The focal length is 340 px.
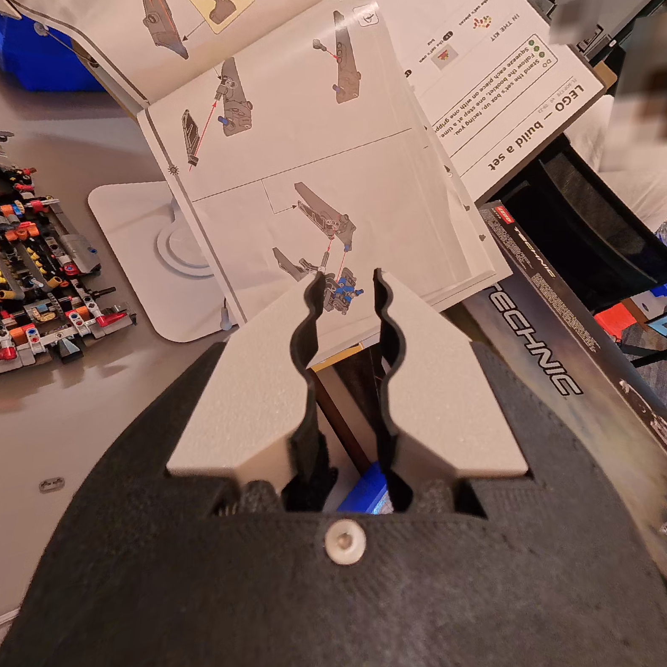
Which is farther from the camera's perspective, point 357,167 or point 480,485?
point 357,167

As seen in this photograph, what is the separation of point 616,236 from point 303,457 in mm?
933

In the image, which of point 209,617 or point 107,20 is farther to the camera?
point 107,20

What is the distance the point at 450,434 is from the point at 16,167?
0.52 metres

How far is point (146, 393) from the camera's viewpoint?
0.35 metres

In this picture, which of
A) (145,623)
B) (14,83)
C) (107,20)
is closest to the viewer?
(145,623)

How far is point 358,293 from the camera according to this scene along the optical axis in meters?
0.28

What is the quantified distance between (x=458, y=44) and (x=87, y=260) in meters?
0.38

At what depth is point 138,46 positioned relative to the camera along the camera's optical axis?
0.24 m

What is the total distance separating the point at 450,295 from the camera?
28.0cm

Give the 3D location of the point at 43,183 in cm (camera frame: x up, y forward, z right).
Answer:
(17.2, 38.8, -32.6)

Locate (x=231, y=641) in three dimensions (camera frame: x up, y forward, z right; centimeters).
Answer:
(-3.6, 4.4, -1.2)

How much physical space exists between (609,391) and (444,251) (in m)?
0.17

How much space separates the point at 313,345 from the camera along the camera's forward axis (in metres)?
0.11

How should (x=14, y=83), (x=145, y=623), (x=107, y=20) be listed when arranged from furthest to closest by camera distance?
(x=14, y=83)
(x=107, y=20)
(x=145, y=623)

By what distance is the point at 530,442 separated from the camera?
2.67 inches

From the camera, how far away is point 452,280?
27.6 cm

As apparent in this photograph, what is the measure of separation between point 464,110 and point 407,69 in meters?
0.06

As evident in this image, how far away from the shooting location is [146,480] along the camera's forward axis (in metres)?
0.07

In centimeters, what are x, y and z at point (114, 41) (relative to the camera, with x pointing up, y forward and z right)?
(21.0, 23.5, -15.6)

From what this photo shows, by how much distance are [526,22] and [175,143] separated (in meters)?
0.29

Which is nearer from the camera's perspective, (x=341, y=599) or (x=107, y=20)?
(x=341, y=599)

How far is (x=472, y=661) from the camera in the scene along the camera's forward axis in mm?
42
